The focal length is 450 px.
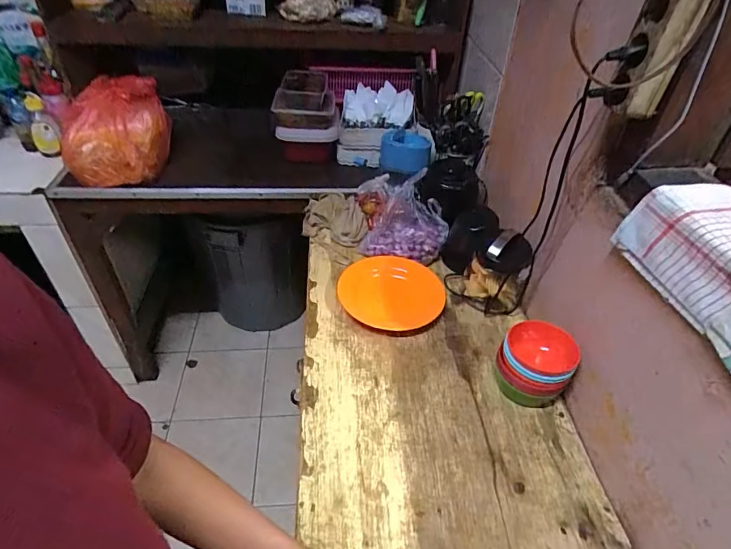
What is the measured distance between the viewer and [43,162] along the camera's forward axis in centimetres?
123.1

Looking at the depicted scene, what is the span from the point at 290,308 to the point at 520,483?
45.44 inches

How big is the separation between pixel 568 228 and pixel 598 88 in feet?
0.861

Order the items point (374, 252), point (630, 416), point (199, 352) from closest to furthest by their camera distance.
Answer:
1. point (630, 416)
2. point (374, 252)
3. point (199, 352)

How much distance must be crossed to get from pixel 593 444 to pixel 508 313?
0.300 m

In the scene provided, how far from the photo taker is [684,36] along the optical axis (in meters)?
0.506

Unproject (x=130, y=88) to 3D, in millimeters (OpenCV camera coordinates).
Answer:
(-580, -460, 1117)

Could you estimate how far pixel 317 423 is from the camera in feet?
2.330

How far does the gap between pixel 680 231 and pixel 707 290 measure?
0.248ft

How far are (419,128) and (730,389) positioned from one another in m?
0.884

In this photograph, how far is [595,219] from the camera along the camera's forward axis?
27.05 inches

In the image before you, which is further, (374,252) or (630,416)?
(374,252)

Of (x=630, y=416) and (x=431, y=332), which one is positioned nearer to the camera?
(x=630, y=416)

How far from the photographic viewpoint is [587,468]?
67.9cm

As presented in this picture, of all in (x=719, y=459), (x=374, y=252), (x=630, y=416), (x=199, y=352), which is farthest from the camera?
(x=199, y=352)

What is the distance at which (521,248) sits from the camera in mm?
813

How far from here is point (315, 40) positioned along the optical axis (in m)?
1.161

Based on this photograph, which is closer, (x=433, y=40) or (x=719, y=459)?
(x=719, y=459)

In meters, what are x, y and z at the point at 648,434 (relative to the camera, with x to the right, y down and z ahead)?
(0.356, 0.201, 0.569)

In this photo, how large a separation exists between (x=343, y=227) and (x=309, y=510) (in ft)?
1.974

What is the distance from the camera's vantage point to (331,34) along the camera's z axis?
113.7cm

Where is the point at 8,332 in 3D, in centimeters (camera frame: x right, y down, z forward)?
(-16.5, 2.7, 20.9)

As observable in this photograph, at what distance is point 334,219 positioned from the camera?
41.64 inches
